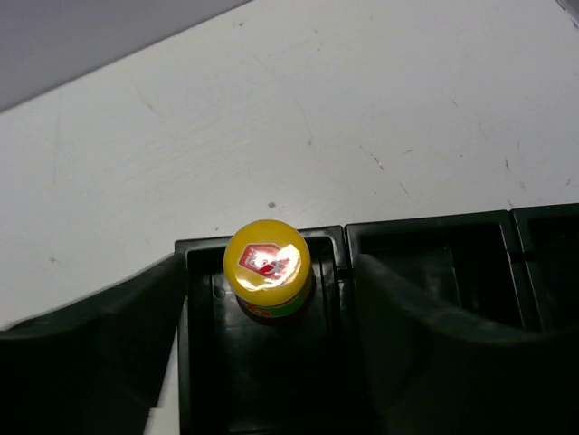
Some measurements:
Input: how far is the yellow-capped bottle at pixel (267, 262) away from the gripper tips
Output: That's about 0.8 in.
